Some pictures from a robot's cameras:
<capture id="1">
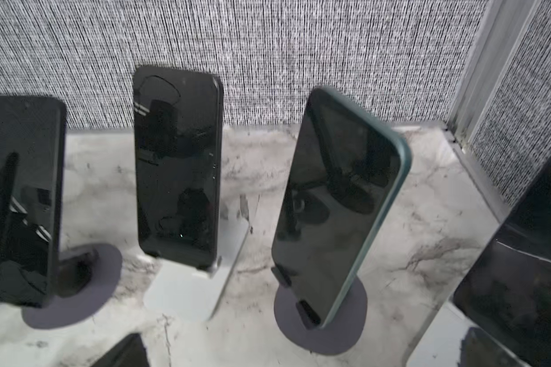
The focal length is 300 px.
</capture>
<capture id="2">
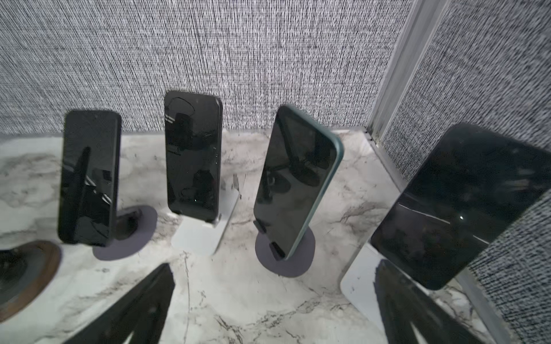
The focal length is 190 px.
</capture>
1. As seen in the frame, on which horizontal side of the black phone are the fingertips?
right
